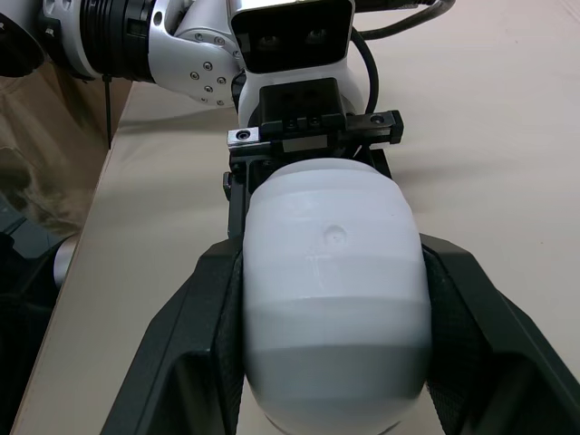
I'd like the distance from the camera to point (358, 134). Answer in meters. about 0.153 meters
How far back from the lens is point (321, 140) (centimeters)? about 15.4 centimeters
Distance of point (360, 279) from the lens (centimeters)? about 7.0 centimeters
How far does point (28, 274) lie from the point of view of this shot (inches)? about 13.3 inches
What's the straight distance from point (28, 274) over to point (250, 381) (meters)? about 0.360 meters
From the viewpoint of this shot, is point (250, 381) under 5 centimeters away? nope
